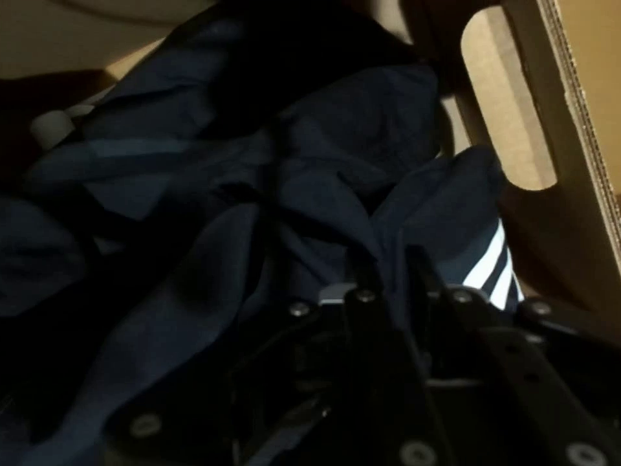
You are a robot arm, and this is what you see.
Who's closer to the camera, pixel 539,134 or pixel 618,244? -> pixel 618,244
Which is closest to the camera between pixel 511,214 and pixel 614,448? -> pixel 614,448
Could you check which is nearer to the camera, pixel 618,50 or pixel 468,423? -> pixel 468,423
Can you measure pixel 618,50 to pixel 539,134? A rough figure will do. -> 352mm
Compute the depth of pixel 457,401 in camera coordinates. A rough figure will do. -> 92mm
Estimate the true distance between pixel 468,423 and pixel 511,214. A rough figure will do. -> 366mm
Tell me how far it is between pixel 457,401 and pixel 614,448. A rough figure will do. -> 27mm
